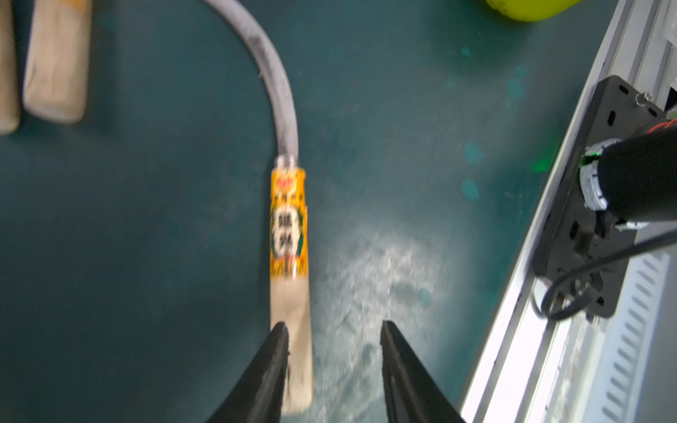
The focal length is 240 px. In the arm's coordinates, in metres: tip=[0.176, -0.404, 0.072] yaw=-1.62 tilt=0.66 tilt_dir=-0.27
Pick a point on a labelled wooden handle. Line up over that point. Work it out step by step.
Labelled wooden handle: at (57, 62)
Going straight down, the gripper lands at: (320, 306)
Offset right in the image ≈ -0.149 m
Offset up in the image ≈ 0.129 m
Image right, in the arm's axes = (cos(yaw), sin(yaw)) = (cos(-1.62), sin(-1.62)) = (-0.049, -0.999)
Image up, in the arm's axes = (-sin(yaw), cos(yaw)) = (0.999, -0.049)
Move = offset right · image right + offset up · image up = -0.149 · (-0.049, -0.999) + 0.129 · (0.999, -0.049) = (0.136, 0.143) m
New position = tip + move = (0.176, -0.404) + (0.136, 0.143) = (0.312, -0.261) m
Length of the move = √(0.136² + 0.143²) = 0.197 m
Already lined up (within 0.02 m)? 0.197 ≥ 0.02, so no
